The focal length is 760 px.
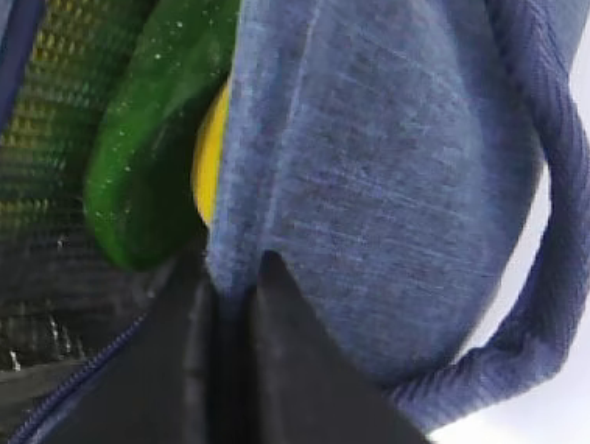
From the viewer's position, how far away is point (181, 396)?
80mm

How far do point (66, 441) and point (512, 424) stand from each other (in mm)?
216

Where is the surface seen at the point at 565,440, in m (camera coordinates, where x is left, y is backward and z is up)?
(-0.083, -0.254, -0.067)

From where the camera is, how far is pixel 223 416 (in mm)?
105

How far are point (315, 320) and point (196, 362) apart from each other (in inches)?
0.68

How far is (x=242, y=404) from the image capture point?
0.104 meters

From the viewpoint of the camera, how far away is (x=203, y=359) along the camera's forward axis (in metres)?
0.089

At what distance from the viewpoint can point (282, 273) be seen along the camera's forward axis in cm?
10.9

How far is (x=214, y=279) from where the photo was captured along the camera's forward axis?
0.346 ft

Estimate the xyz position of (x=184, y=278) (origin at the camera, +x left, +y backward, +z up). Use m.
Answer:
(0.015, -0.106, -0.008)

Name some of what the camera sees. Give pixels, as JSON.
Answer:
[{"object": "yellow lemon", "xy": [215, 164]}, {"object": "loop handle", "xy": [559, 204]}, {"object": "green cucumber", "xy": [162, 111]}]

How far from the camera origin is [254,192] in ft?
0.350

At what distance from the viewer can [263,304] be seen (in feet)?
0.326
